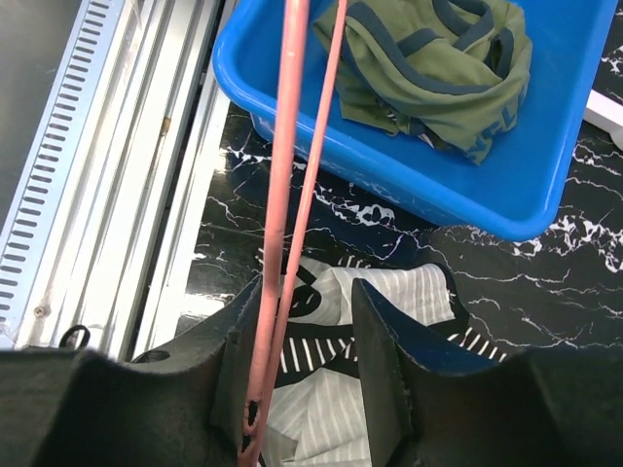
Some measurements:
Prompt: Say someone nudges the green garment at (435, 68) straight toward the middle of the picture. Would it slide left or right?
Response: left

Prompt: Does the right side of the frame lie nearer to the green garment at (435, 68) than the left side does?
Response: yes

Prompt: Pushing the blue bin at (507, 197) leftward: does that bring it nearer the image centre?
Response: yes

